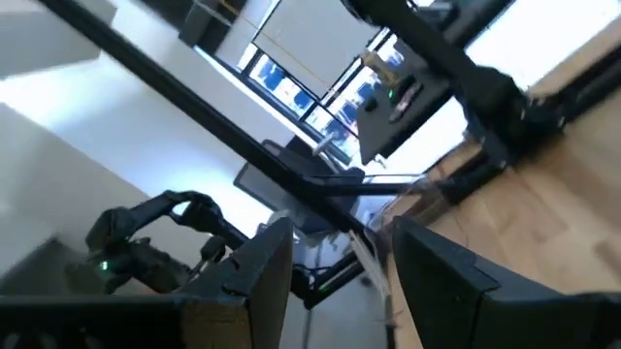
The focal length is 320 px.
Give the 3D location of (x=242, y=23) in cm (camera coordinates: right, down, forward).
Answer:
(-77.4, -156.7, 322.2)

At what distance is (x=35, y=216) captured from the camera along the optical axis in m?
3.120

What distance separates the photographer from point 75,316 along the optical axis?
0.113 ft

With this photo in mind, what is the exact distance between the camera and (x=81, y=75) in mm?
3116

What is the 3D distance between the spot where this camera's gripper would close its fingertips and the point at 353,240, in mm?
597

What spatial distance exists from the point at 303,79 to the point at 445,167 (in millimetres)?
2835

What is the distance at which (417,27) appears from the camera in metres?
0.508

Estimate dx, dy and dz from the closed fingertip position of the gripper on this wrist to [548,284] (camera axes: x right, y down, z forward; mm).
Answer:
(281, 118, 285)

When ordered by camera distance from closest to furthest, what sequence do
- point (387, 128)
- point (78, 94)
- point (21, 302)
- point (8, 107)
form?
point (21, 302), point (387, 128), point (8, 107), point (78, 94)

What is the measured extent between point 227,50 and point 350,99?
4.653 ft

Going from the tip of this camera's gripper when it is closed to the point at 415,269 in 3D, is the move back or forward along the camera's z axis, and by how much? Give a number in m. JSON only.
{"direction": "back", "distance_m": 0.022}

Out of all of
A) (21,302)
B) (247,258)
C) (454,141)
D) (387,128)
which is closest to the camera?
(21,302)

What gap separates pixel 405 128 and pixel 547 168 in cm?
48.5

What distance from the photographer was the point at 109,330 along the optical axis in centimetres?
3.5

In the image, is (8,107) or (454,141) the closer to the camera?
(454,141)

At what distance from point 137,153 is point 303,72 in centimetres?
184.0

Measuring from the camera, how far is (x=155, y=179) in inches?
118.30

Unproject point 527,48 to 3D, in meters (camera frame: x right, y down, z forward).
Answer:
(0.505, -0.307, 0.753)

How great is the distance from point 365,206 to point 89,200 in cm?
322.3

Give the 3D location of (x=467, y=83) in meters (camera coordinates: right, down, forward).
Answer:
(0.244, -0.151, 0.512)

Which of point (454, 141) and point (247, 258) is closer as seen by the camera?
point (247, 258)

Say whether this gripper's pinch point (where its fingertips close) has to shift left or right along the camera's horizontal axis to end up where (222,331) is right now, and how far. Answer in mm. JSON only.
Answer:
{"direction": "left", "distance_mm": 24}

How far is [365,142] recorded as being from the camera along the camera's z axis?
3.740 feet

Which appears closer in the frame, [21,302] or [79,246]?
[21,302]

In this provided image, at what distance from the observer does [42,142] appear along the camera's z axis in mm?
2780

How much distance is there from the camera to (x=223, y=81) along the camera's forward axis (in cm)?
351.3

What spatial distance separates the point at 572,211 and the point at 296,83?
3231 millimetres
